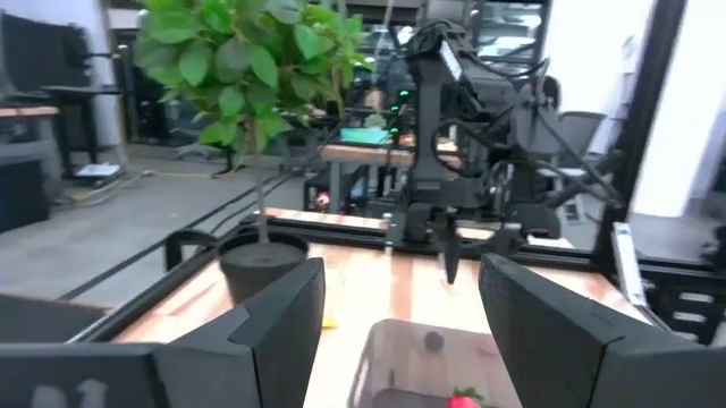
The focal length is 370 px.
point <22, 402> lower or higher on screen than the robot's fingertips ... lower
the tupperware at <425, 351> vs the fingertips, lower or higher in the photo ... lower
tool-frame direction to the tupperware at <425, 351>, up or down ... down
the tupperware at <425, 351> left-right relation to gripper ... right
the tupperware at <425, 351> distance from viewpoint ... 15.3 inches
